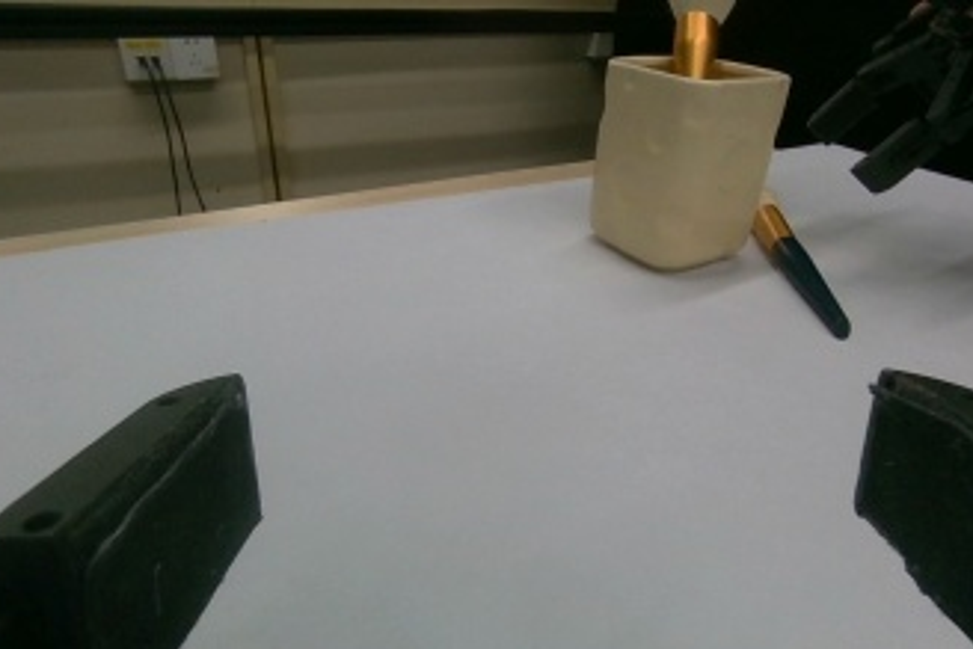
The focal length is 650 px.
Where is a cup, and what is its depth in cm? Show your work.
Location: (686, 140)
Edges: (671, 268), (698, 80)
Apparent size = √((698 - 671)² + (268 - 80)²) = 190 px
Physical size ≈ 10.2 cm
Distance = focal length · physical size / apparent size = 650 · 10.2 / 190 = 34.9 cm
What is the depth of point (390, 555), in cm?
19.9
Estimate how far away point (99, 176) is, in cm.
128.0
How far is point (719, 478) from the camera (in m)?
0.235
